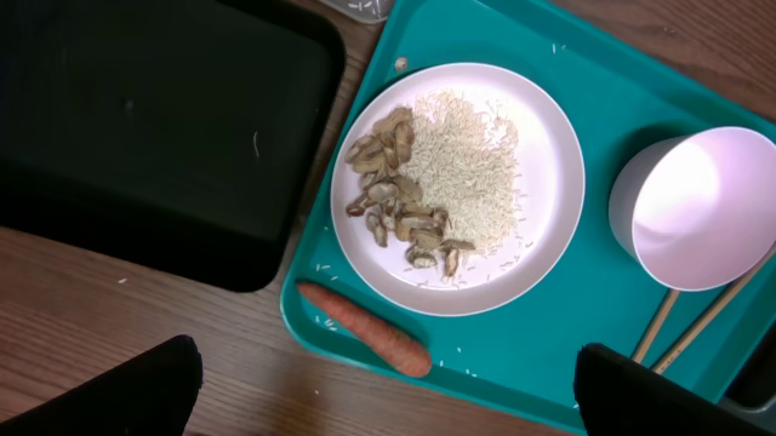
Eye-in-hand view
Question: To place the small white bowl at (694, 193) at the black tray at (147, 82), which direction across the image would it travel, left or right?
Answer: left

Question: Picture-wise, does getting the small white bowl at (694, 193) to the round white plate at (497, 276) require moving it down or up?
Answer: down

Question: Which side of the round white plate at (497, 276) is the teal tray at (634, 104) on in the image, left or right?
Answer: right

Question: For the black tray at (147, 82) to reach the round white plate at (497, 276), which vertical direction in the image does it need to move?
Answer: down

